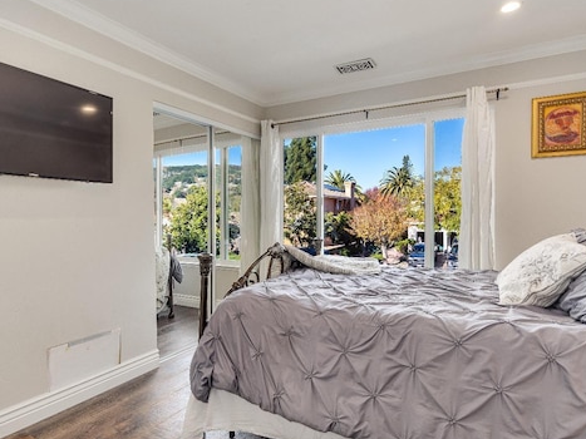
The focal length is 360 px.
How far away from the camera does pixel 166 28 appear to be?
2606mm

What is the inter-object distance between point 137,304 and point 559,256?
2744 mm

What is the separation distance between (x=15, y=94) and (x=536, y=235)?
12.8 ft

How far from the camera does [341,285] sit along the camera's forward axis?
7.08 feet

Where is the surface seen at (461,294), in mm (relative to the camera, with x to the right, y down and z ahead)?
(907, 401, 1981)

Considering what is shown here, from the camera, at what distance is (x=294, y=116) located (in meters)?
4.22

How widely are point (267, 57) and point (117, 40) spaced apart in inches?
48.9

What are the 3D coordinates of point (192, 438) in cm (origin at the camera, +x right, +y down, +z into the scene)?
(-53, 116, 191)

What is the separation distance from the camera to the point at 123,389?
2546mm

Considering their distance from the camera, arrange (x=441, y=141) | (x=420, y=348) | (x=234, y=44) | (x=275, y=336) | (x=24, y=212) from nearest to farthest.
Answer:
(x=420, y=348) < (x=275, y=336) < (x=24, y=212) < (x=234, y=44) < (x=441, y=141)

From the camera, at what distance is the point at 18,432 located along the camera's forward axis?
6.64ft

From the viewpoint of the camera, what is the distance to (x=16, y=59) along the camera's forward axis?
2.01 m

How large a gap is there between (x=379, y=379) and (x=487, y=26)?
2.64 metres

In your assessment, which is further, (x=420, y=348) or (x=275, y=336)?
(x=275, y=336)

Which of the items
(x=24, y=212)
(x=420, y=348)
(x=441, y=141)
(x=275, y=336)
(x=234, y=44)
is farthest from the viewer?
(x=441, y=141)

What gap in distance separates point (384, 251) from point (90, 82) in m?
3.09

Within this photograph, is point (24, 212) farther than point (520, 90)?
No

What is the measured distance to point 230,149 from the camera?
4.20 m

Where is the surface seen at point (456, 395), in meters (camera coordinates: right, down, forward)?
(0.62, 0.67, 1.41)

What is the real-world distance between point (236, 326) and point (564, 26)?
10.4 feet

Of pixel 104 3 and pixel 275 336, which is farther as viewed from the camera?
pixel 104 3

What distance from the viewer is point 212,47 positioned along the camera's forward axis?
116 inches

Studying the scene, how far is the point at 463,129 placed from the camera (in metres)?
3.28
